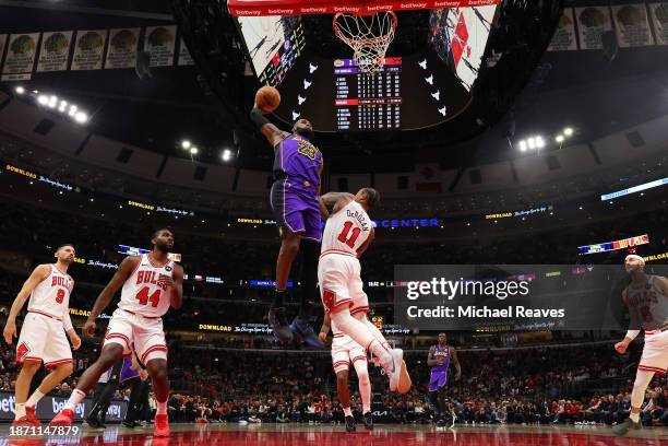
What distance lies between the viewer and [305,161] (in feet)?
18.1

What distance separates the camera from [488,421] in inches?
890

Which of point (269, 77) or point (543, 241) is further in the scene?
point (543, 241)

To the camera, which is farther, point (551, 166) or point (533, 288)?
point (551, 166)

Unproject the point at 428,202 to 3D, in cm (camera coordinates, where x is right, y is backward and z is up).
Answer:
(635, -3838, 136)

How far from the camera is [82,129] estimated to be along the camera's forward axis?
34094 millimetres

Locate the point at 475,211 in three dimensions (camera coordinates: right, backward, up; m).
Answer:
(9.19, -37.09, 0.75)

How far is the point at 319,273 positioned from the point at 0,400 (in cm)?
905

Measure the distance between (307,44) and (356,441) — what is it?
40.6ft

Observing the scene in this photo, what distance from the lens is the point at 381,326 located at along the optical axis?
37906 mm

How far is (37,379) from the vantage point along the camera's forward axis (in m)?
10.3

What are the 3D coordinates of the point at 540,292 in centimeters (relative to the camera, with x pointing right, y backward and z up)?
(1038, -2862, -348)

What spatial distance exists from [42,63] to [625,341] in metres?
16.5

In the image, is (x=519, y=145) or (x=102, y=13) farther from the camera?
(x=519, y=145)

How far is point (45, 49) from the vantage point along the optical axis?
54.3 feet

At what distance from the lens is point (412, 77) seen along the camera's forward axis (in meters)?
15.0

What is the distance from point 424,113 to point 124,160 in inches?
1048

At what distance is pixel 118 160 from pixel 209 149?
5681 mm

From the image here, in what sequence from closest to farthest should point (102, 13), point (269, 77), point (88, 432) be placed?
point (88, 432)
point (269, 77)
point (102, 13)

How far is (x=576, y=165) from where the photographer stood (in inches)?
1385

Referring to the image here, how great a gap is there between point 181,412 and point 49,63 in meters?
12.7

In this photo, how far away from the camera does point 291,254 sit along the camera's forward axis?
537 centimetres

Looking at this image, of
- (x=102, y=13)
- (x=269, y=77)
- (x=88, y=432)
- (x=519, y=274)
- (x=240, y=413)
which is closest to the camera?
(x=88, y=432)
